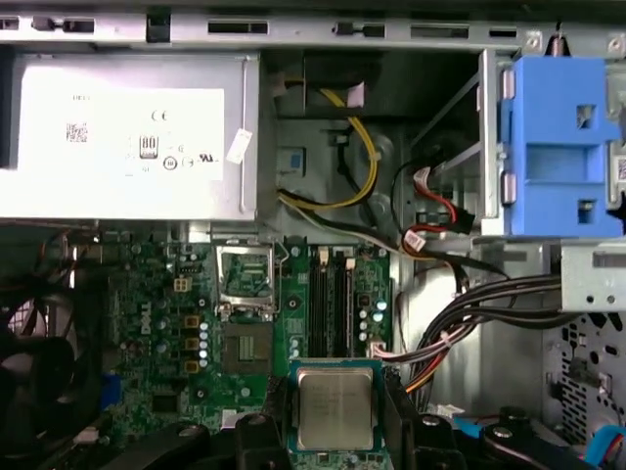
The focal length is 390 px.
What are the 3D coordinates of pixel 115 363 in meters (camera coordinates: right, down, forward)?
(-0.162, 0.101, 0.314)

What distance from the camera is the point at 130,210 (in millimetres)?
181

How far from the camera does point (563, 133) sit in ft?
0.562

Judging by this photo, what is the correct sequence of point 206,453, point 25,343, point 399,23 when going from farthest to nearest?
point 25,343 > point 399,23 > point 206,453

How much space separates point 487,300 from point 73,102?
0.854 feet

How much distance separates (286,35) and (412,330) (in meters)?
0.251

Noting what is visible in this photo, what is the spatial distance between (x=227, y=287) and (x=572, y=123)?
0.256 m

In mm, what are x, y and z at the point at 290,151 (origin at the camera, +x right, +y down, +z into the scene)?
(-20, -77, 335)

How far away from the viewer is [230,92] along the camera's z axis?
18.2 cm

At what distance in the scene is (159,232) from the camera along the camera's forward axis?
328 millimetres

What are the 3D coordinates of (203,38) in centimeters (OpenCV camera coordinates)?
(-5.0, -9.1, 17.3)

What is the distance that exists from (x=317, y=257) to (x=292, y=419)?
172mm

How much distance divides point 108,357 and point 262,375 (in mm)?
126

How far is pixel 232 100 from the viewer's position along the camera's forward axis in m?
0.182

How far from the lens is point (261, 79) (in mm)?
187

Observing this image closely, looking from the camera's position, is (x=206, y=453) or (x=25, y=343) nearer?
(x=206, y=453)

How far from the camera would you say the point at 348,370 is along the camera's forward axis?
0.152 m

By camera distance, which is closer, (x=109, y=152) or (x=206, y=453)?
(x=206, y=453)

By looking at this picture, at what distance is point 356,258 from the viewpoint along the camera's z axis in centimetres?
31.9

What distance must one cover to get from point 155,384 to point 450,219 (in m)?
0.265

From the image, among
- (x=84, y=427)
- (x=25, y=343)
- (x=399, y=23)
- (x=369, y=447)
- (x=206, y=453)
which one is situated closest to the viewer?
(x=206, y=453)

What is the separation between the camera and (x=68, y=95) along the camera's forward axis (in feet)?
0.593

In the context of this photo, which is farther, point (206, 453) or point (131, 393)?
point (131, 393)
